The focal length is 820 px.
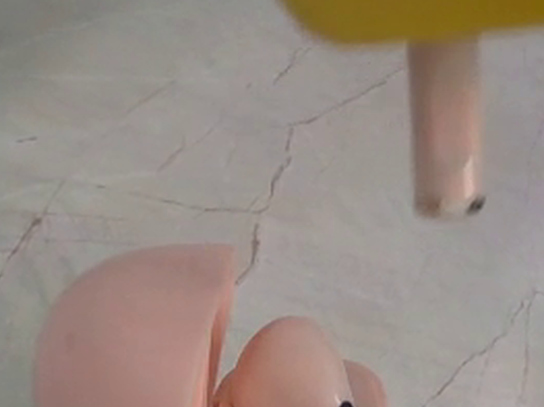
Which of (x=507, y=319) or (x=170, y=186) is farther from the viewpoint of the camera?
(x=507, y=319)

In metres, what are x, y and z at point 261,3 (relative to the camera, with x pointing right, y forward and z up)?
(-0.003, 0.263, 0.065)

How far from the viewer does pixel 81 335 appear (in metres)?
0.072

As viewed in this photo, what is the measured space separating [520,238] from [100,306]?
198mm

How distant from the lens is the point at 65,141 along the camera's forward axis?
0.662 feet

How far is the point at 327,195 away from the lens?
0.745 feet

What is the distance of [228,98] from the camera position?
0.233m

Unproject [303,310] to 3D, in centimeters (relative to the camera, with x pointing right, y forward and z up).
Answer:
(0.8, 20.1, -2.7)

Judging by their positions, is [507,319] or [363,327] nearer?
[363,327]

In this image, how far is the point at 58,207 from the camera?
191 mm

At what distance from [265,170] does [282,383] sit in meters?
0.141

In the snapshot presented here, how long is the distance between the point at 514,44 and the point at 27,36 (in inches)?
7.25

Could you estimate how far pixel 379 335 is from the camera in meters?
0.206

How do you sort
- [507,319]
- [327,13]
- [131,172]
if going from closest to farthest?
[327,13] < [131,172] < [507,319]

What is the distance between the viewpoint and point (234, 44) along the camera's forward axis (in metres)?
0.247

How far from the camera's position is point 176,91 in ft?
0.741

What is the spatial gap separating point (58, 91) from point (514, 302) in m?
0.139

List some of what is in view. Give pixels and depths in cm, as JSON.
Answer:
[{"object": "lid", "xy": [129, 379], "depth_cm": 6.8}]
